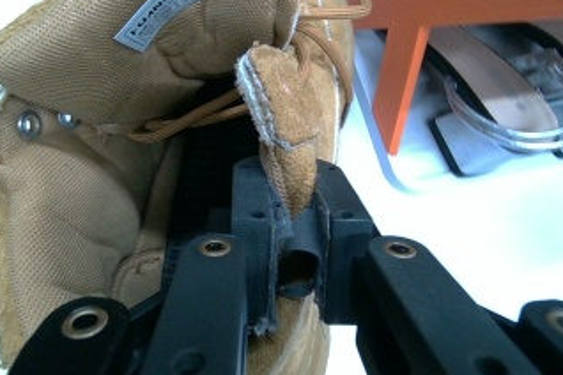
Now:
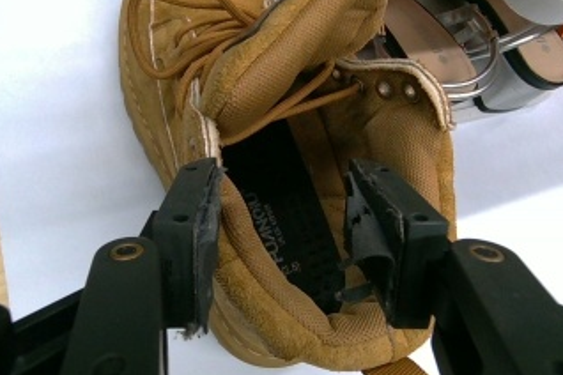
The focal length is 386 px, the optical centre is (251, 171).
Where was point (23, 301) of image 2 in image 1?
hidden
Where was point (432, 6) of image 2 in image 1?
[504, 50]
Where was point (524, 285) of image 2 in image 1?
on the gripper
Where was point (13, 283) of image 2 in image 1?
hidden
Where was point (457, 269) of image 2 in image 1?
on the gripper
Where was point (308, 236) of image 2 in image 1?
hidden
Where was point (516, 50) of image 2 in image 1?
out of view
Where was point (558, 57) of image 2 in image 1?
out of view
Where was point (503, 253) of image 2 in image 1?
on the gripper
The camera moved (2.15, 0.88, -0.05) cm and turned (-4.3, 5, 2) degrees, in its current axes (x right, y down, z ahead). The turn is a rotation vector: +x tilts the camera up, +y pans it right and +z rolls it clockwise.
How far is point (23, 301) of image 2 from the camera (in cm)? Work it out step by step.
Same point in image 1: hidden, so can't triangulate
Depth by eye ≈ 22.5 cm
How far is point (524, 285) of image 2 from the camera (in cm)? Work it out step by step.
Same point in image 1: it moves with the camera, so can't triangulate
Depth by eye ≈ 6.2 cm
